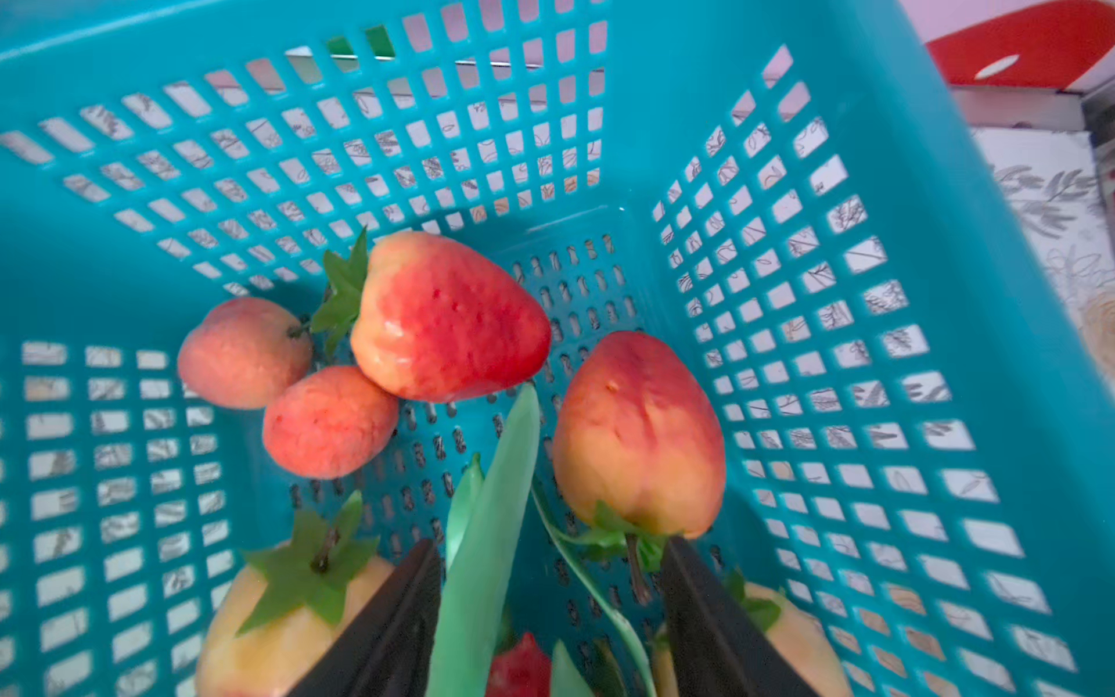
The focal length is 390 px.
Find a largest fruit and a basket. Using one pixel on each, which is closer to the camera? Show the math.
Largest fruit: pixel (450, 332), depth ≈ 13.7 cm
Basket: pixel (938, 524), depth ≈ 9.8 cm
Depths: 9.8 < 13.7
Closer to the camera: basket
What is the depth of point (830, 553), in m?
0.127
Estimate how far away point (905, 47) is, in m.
0.084
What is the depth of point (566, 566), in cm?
16.1
